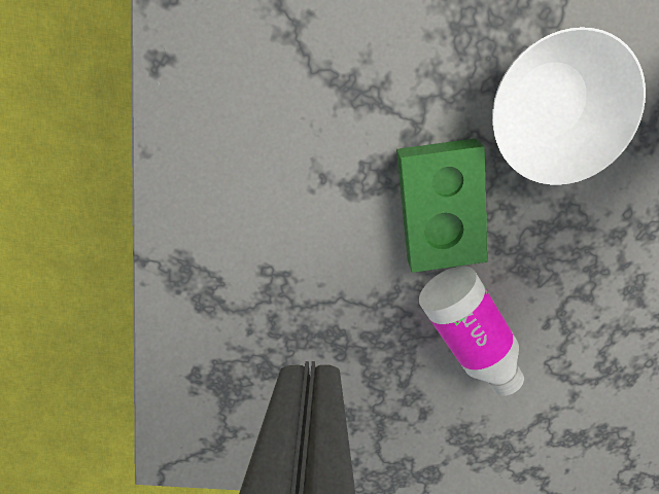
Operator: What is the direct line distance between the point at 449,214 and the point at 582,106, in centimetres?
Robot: 12.7 cm
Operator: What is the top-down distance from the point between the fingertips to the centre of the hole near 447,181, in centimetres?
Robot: 10.1 cm
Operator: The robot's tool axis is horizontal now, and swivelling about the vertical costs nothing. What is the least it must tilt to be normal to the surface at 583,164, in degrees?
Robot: 28°
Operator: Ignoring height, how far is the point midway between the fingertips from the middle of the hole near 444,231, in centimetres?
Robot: 12.2 cm
